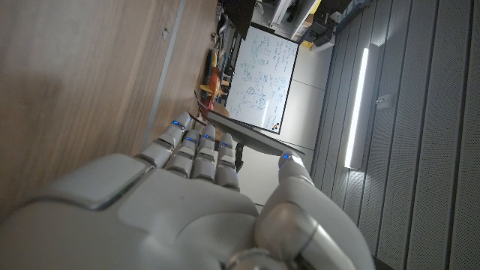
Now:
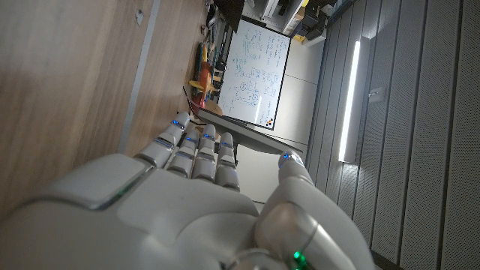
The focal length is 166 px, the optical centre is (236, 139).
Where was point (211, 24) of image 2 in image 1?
[221, 32]
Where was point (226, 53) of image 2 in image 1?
[235, 58]
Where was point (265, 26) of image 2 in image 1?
[273, 32]
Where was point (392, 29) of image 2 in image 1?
[401, 37]
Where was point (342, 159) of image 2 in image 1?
[348, 165]
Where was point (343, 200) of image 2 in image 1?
[348, 206]
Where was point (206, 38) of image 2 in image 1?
[216, 45]
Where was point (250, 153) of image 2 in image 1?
[256, 156]
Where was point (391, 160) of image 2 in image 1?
[399, 168]
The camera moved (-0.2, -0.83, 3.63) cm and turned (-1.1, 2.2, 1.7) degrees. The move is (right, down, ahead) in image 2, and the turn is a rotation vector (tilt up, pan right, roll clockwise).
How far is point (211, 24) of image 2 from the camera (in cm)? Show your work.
Same point in image 1: (221, 32)
Lens distortion: small, but non-square pixels can throw off triangulation
Estimated depth ≈ 92.3 cm
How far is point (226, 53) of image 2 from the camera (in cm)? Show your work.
Same point in image 1: (235, 58)
Lens distortion: small, but non-square pixels can throw off triangulation
Estimated depth ≈ 204.2 cm
